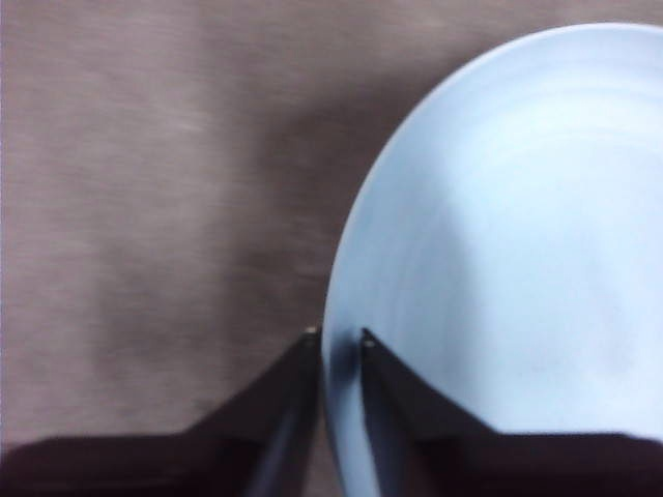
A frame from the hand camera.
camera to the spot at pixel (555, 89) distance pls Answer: 0.164 m.
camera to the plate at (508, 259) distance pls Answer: 0.169 m.
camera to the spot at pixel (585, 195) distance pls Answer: 0.173 m.
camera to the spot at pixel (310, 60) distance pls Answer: 0.206 m.
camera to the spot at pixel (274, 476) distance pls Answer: 0.081 m.
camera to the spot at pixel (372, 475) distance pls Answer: 0.134 m.
